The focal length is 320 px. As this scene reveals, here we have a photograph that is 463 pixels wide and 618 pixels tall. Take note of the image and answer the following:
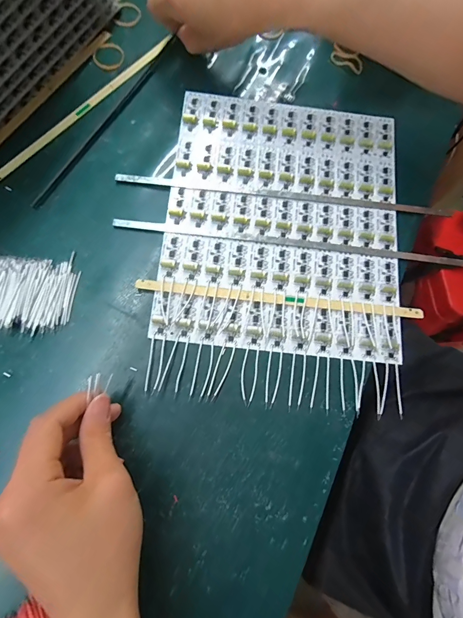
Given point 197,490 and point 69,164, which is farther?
point 69,164

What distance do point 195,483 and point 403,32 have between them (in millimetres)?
352

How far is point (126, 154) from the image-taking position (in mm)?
283

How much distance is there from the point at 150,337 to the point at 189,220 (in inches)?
4.09

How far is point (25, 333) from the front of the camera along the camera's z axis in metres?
0.233

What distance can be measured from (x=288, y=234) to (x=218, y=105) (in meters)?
0.141

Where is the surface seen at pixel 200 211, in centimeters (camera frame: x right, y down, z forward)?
(-2.6, -8.1, 26.4)

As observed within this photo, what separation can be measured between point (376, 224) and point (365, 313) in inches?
3.27

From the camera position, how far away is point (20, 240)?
0.828ft

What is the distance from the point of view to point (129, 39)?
0.327 meters

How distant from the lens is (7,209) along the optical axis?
259 millimetres

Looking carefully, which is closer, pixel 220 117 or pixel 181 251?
pixel 181 251

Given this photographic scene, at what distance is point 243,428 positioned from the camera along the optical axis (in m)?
0.226

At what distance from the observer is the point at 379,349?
0.820 ft

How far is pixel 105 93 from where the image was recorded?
0.973 ft

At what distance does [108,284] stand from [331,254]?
18.4 cm

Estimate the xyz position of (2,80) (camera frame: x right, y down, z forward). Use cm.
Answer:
(-19.1, -19.0, 26.5)

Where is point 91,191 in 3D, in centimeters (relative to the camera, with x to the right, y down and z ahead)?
(-11.9, -10.0, 27.0)

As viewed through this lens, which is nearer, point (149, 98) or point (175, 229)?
point (175, 229)

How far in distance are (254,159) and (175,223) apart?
94 millimetres

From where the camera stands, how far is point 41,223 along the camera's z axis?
0.850 feet
